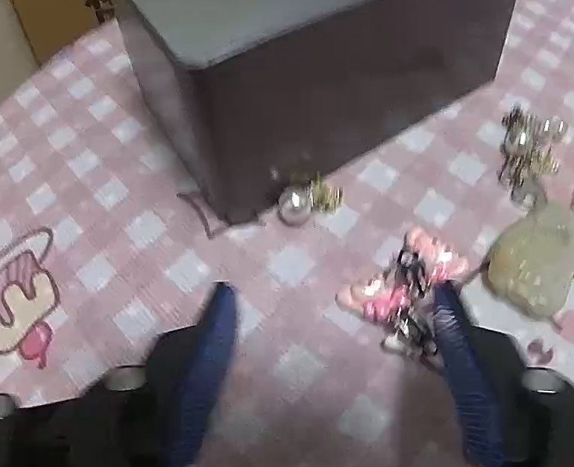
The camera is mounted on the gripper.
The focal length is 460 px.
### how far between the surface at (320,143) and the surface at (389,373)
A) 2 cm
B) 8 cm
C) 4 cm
B)

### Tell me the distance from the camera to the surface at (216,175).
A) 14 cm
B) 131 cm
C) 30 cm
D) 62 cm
A)

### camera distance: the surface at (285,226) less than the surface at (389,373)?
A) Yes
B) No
B)

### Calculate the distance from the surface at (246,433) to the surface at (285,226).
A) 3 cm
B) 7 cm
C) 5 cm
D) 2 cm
B)

